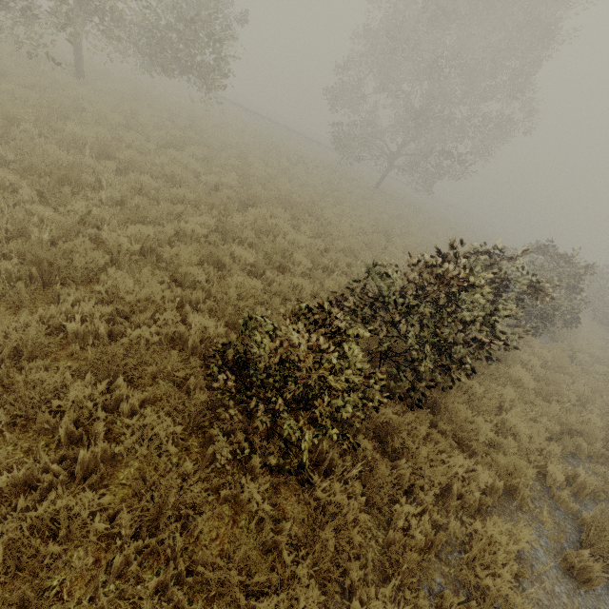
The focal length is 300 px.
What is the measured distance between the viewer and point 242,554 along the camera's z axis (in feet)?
9.17

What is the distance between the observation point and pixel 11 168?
6.39 m

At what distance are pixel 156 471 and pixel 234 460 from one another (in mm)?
899

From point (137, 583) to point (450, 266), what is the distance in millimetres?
5351

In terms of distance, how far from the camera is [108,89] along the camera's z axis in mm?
15180

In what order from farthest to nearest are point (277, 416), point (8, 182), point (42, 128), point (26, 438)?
point (42, 128), point (8, 182), point (277, 416), point (26, 438)

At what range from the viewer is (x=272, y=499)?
12.1ft

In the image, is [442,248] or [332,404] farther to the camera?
[442,248]

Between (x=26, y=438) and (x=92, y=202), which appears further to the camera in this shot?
(x=92, y=202)

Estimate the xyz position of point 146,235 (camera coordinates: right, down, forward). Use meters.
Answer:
(-3.16, -1.38, 6.08)

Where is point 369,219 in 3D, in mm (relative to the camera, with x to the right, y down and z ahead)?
(3545, -4632, 16562)

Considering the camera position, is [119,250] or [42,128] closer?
[119,250]

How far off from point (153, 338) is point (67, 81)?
15.8 meters

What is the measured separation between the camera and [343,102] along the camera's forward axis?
958 inches

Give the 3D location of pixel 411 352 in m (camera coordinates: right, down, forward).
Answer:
(1.85, 0.83, 5.27)

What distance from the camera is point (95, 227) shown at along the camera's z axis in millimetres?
5961

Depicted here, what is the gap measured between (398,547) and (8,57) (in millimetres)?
19784

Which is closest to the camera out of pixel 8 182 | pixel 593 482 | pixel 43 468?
pixel 43 468

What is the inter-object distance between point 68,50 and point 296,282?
78.2 feet

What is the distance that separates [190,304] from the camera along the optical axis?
18.3 ft

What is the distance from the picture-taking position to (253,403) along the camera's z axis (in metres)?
3.44

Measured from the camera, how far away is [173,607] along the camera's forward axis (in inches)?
104

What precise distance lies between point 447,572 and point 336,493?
166 centimetres
